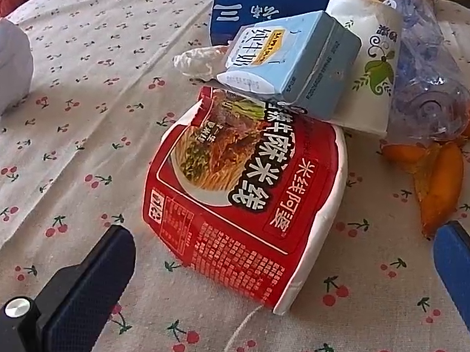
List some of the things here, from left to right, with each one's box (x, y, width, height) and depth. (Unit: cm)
1. red instant noodle package: [142, 87, 206, 227]; 16.5 cm
2. crumpled white plastic bag: [173, 46, 55, 35]; 29.8 cm
3. light blue milk carton: [217, 11, 144, 109]; 18.4 cm
4. orange sweet potato: [381, 144, 47, 29]; 23.0 cm
5. orange sweet potato: [414, 143, 50, 96]; 20.1 cm

